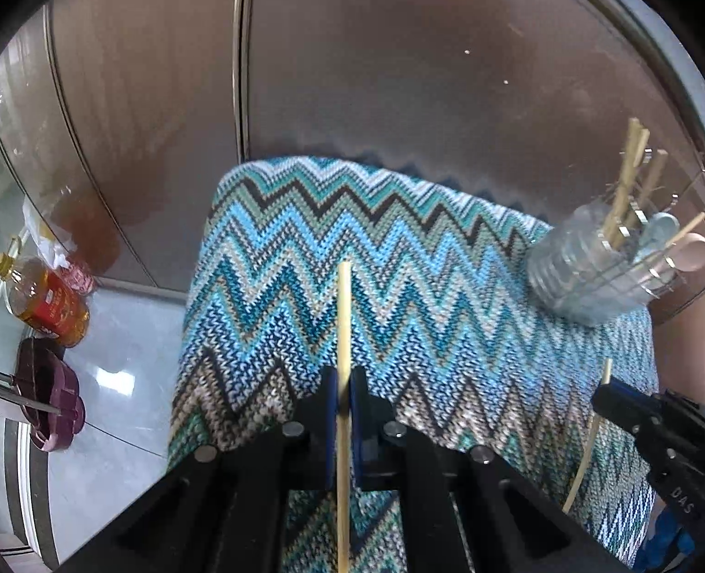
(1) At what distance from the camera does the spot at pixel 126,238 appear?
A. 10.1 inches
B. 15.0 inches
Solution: B.
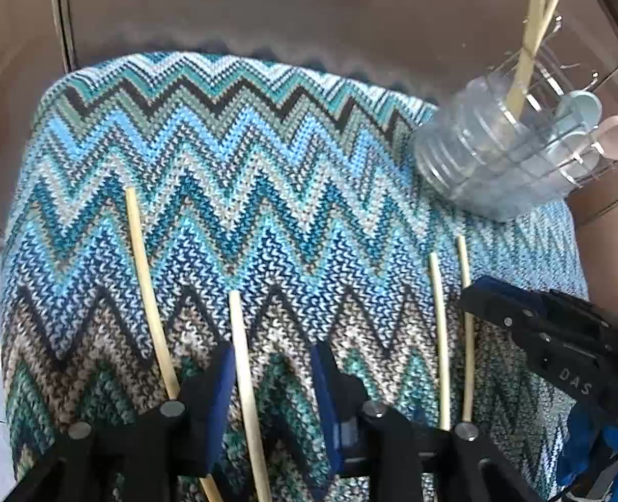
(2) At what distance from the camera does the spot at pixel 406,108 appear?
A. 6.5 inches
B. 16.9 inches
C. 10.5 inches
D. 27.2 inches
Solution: C.
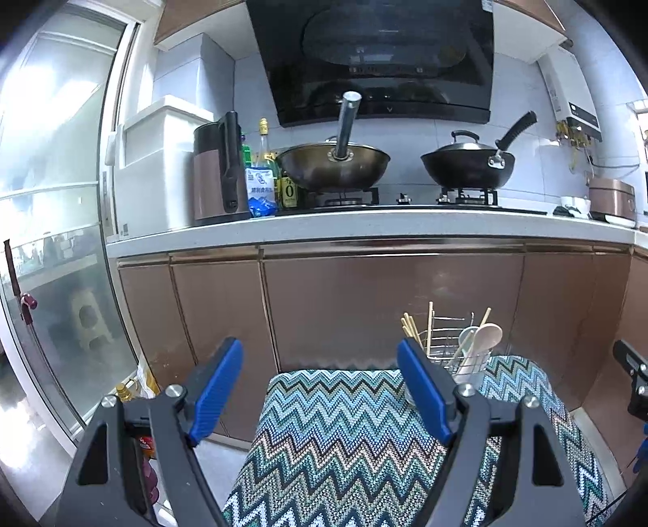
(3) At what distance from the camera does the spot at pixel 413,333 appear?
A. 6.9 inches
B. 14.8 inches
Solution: B.
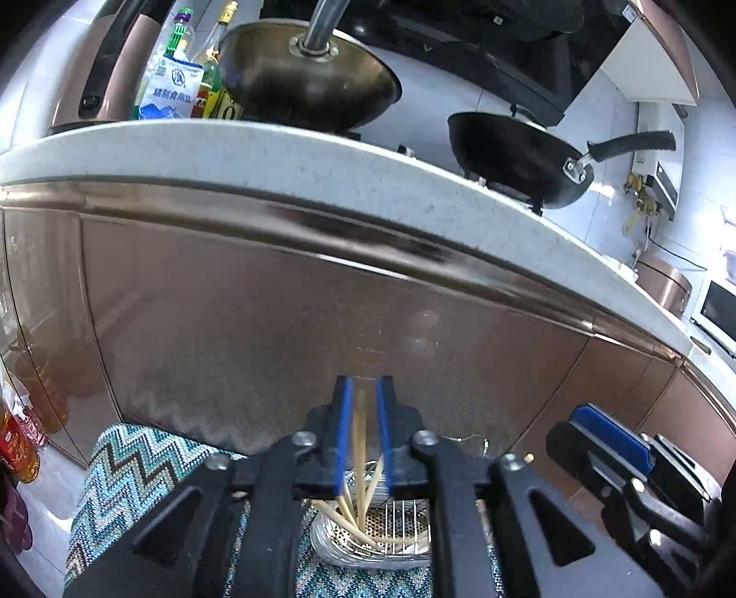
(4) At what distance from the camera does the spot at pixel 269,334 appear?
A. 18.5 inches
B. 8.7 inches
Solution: B.
